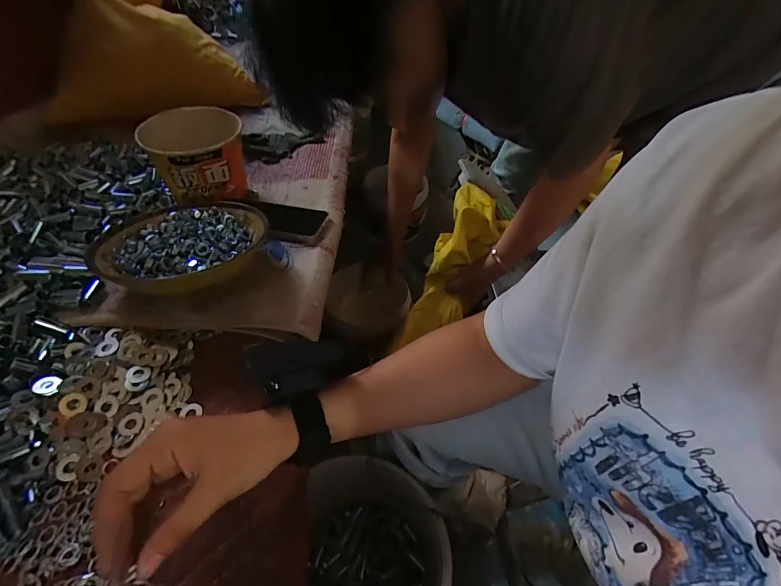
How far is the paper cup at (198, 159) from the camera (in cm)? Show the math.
Edges: (135, 140), (242, 140)
Physical size: about 16.7 cm
Size in the image = 242 - 135 = 107 px
Focal length: about 390 px
Depth = focal length * physical size / size in the image = 390 * 16.7 / 107 = 60.9 cm
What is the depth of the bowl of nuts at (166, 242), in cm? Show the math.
Edges: (86, 260), (265, 241)
Physical size: about 22.5 cm
Size in the image = sqrt((265 - 86)^2 + (260 - 241)^2) = 180 px
Depth = focal length * physical size / size in the image = 390 * 22.5 / 180 = 48.8 cm
